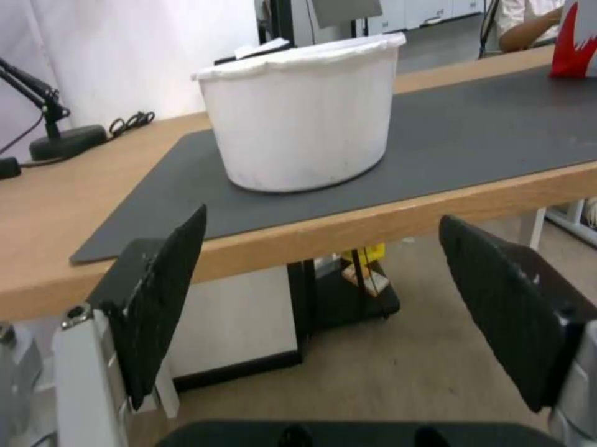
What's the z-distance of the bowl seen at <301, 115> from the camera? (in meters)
0.266 meters

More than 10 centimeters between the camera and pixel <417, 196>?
yes

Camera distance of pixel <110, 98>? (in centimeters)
81.2 centimeters

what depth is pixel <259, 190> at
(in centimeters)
30.6 centimeters

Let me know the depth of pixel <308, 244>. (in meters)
0.268 meters

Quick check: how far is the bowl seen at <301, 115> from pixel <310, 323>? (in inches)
42.8 inches

